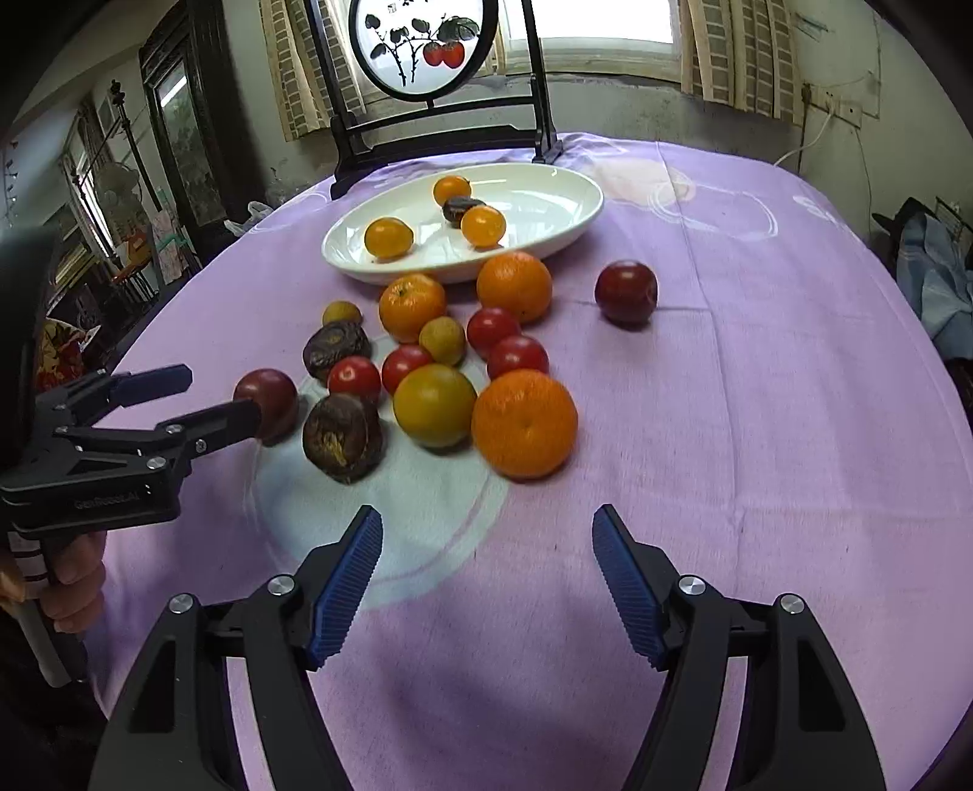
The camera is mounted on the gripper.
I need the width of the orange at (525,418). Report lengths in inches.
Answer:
I'd say 1.7 in.
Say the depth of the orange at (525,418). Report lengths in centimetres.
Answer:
Maybe 14.4 cm.
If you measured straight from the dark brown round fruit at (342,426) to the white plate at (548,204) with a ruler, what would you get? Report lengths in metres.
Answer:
Estimated: 0.292 m.
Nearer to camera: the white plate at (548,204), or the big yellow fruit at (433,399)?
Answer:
The nearer one is the big yellow fruit.
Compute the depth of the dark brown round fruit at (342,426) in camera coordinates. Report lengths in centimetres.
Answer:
Somewhere near 16.4 cm.
